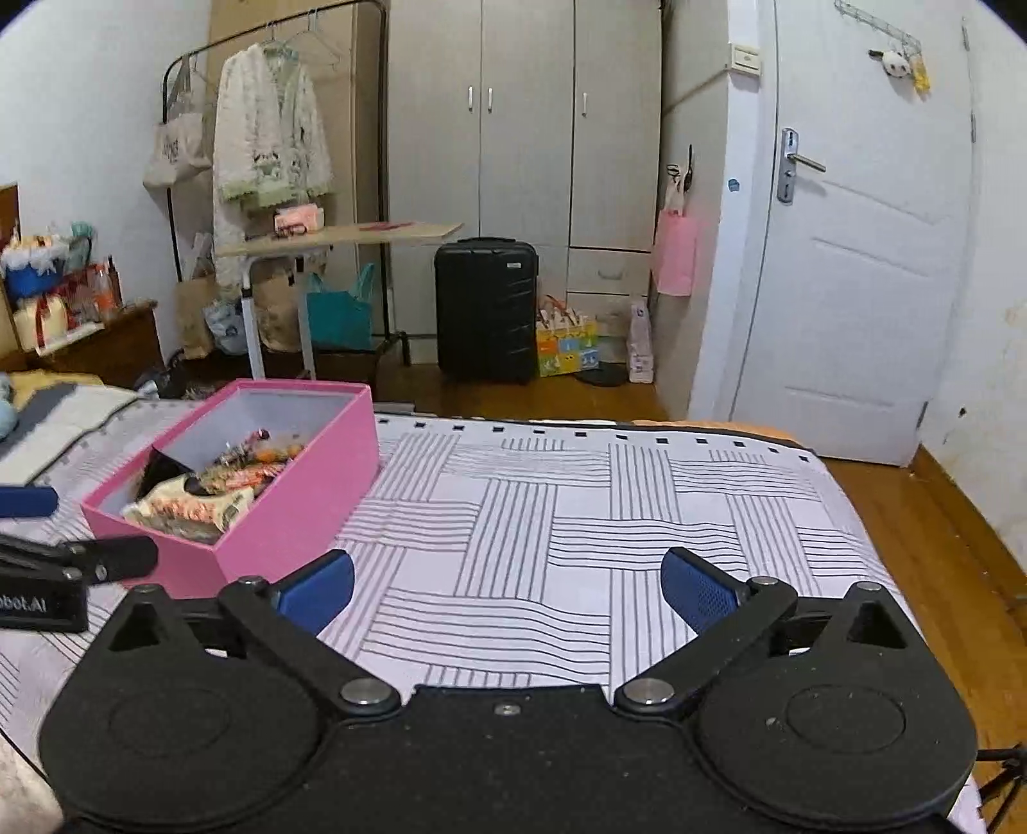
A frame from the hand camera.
Could you tell me whether the black suitcase would fit into a gap 30 cm wide?
no
which is nearer, the black suitcase or the pink box at (x=294, y=522)
the pink box
Checking: how far is the black suitcase at (x=486, y=279) from the pink box at (x=294, y=522)?
~138 cm
